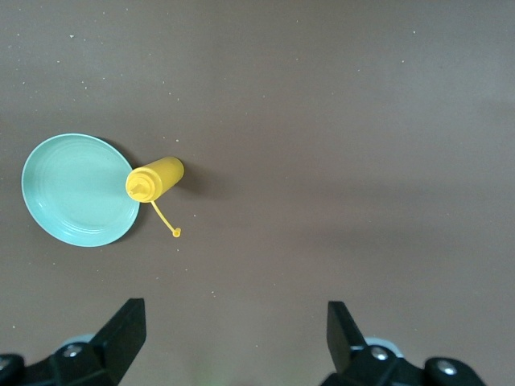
depth from camera for the yellow squeeze bottle

15.6 inches

In tool terms, how much left/right and up/down until the tool tip points at the yellow squeeze bottle?

left by 4.9 inches, up by 2.0 inches

